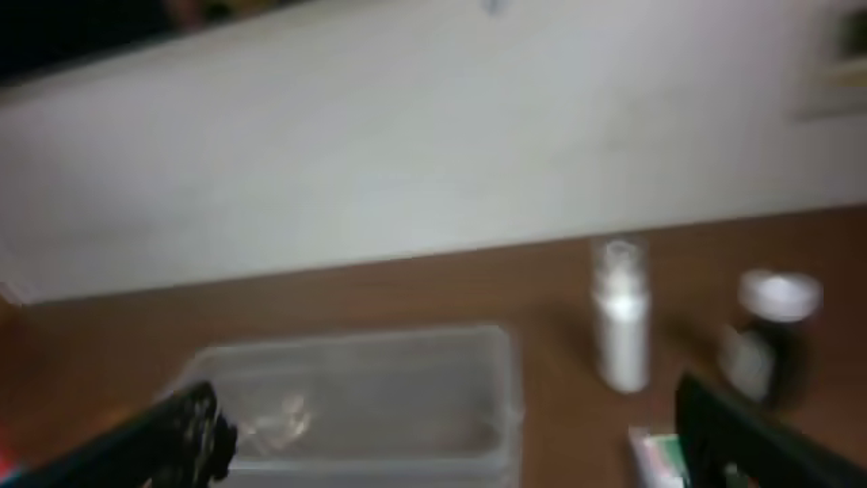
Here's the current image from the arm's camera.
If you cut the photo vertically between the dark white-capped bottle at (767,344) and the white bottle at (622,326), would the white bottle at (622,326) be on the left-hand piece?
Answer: Yes
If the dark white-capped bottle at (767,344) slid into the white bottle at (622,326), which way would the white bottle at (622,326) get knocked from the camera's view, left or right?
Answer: Left
